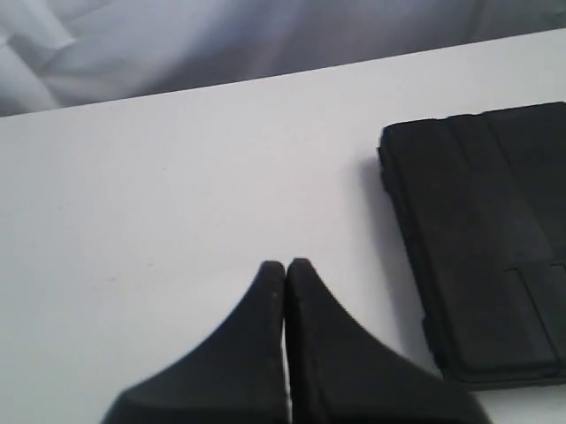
Identify the one closer to the camera: the spot at (454, 92) or the case @ (482, 238).
Pretty sure it's the case @ (482, 238).
Can you tell how far the spot at (300, 255) is from the camera?
It's roughly 46.1 centimeters from the lens.
What is the direct line distance between the case @ (482, 238) and the spot at (221, 237)?
It comes to 26.5 centimeters.
the depth at the spot at (48, 261)?
Its depth is about 50.0 centimeters.
